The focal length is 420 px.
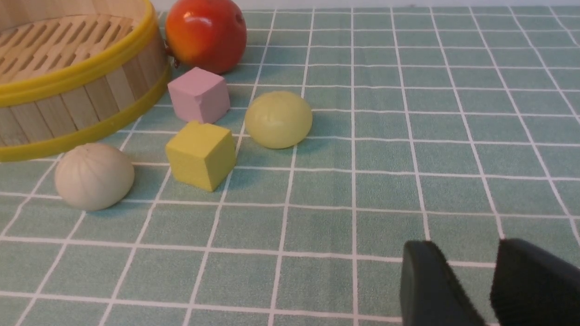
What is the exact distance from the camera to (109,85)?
1.159 feet

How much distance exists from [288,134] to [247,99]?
0.088 m

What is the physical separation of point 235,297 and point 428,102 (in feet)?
0.812

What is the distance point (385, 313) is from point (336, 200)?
0.294 feet

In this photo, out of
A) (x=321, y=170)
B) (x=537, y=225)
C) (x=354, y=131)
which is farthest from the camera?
(x=354, y=131)

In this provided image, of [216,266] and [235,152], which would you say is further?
[235,152]

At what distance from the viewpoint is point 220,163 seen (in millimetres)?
313

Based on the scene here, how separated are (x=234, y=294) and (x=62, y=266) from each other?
11.6cm

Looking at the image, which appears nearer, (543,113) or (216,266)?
(216,266)

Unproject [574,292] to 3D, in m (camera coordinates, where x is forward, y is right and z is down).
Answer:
(0.080, 0.055, 0.025)

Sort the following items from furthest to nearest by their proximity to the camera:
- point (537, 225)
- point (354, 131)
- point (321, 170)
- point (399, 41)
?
point (399, 41) → point (354, 131) → point (321, 170) → point (537, 225)

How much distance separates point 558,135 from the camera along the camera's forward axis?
0.342 metres

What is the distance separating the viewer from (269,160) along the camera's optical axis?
0.338m

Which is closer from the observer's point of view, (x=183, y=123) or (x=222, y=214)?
(x=222, y=214)

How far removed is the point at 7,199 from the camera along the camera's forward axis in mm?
321

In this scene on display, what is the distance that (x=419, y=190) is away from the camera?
30.6cm

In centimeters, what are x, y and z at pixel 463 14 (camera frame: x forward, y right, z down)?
(50.6, 20.8, -17.9)

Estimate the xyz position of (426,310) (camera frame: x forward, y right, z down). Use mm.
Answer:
(79, 26, 28)

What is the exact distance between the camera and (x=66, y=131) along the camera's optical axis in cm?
34.9

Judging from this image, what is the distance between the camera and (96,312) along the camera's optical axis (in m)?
0.250

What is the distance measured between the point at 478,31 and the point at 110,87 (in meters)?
0.390

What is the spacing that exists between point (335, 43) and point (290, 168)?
0.202 m

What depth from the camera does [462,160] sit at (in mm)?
326
